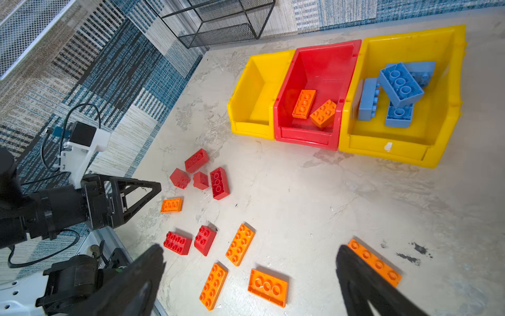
With the orange plate at (244, 235) as the reference, the yellow bin at (414, 145) lies to the right in the picture.
Since the yellow bin at (414, 145) won't move, the orange lego at (267, 286) must go to the right in the image to meet it.
Sliding the orange plate at (244, 235) over to the orange lego at (267, 286) would move it in the image in this vertical direction: down.
Vertical direction in the photo, the orange lego at (267, 286) to the yellow bin at (414, 145): up.
